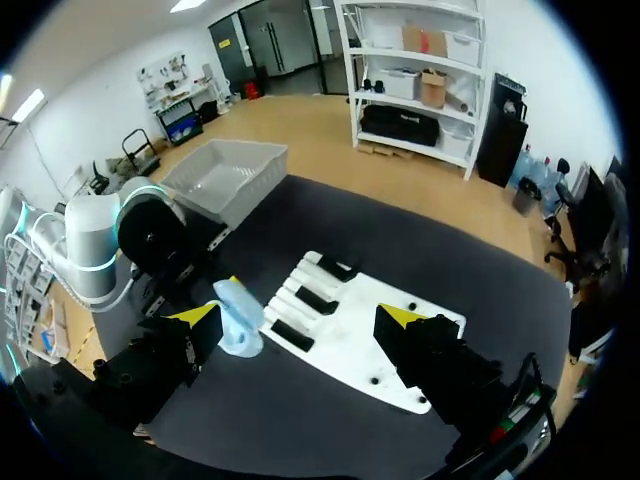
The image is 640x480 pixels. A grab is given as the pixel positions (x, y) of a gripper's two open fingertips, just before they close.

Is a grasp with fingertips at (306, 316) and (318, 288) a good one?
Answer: Yes

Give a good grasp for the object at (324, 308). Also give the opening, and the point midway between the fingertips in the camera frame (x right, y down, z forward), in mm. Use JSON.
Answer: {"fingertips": [[310, 316], [324, 293]], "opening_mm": 41, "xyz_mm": [16, 105, 301]}

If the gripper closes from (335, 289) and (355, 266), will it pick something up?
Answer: Yes

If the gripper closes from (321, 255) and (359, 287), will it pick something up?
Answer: Yes

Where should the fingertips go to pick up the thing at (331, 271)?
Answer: [[330, 283], [344, 263]]

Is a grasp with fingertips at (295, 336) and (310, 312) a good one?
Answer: No

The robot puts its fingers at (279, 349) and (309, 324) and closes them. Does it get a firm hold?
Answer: Yes

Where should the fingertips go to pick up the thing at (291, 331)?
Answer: [[287, 350], [303, 326]]

